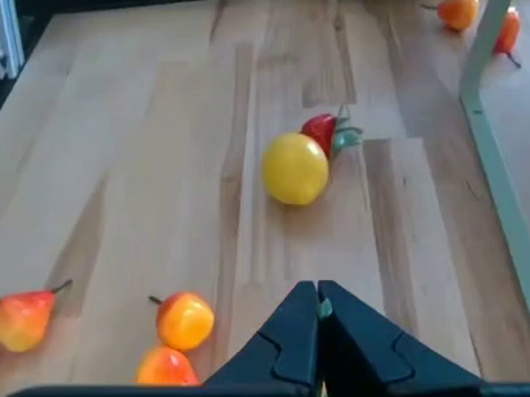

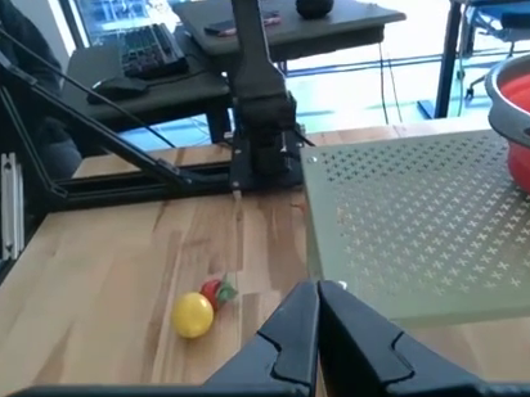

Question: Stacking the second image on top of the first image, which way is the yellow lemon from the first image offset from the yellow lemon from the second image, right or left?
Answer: right

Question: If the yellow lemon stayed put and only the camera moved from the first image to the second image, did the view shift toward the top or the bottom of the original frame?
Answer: the top

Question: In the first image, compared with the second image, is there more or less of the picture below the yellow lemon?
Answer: more

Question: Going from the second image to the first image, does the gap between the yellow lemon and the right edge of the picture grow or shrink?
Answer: shrink

